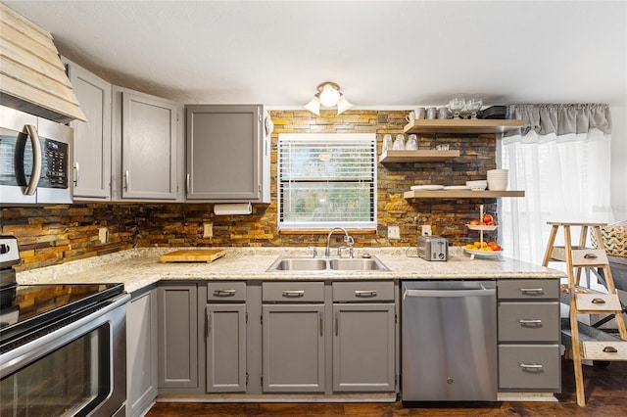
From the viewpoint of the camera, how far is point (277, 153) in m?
2.79

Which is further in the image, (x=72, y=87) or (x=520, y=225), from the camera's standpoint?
(x=520, y=225)

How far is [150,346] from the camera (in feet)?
6.40

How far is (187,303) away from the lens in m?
2.02

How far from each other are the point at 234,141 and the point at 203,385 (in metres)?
1.74

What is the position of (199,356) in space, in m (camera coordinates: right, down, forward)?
(-0.75, 0.97, 2.02)

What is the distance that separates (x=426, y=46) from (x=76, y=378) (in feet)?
7.98

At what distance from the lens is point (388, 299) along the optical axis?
2.02 m

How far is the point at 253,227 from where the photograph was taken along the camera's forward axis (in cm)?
279

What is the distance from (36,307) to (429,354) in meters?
2.09

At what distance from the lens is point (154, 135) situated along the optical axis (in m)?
2.29

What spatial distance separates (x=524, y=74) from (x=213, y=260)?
266cm

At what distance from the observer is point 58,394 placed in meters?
1.24

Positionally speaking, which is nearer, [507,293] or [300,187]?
[507,293]

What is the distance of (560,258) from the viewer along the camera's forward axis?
7.36ft

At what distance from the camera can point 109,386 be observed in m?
1.50

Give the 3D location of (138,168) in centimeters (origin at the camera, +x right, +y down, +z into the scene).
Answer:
(-124, -28, 220)

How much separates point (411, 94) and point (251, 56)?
133 cm

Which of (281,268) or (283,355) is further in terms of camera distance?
(281,268)

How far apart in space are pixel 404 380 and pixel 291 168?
73.1 inches

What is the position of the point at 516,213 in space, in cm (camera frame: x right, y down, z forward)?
(182, 5, 276)
